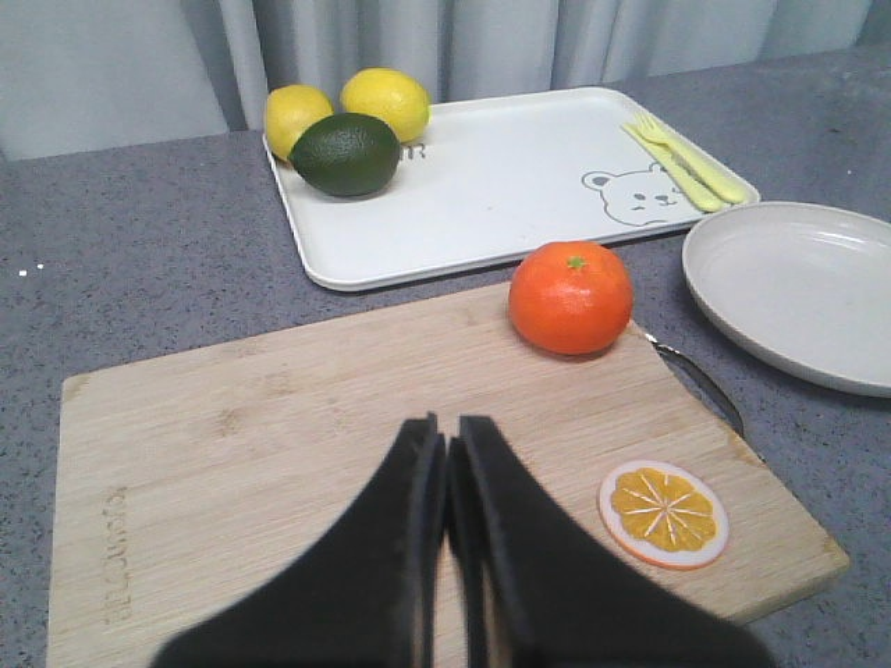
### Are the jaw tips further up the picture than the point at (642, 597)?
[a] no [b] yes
b

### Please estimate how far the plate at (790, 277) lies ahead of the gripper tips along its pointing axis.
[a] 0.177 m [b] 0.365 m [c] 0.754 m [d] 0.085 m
b

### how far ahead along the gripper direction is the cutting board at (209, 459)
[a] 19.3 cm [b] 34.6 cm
a

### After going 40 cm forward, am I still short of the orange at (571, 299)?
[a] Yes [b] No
b

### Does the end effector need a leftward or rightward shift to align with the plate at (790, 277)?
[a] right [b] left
a

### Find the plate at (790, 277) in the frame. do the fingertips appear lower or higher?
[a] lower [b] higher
a

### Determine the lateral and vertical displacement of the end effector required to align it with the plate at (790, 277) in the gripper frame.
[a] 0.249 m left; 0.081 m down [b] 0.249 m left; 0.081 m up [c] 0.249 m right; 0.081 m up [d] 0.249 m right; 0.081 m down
d

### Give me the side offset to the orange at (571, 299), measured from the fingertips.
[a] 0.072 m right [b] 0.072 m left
a

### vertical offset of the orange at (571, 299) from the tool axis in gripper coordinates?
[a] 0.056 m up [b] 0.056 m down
b

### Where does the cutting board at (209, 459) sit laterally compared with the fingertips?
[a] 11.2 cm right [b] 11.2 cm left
b

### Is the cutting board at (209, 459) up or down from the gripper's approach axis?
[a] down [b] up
a

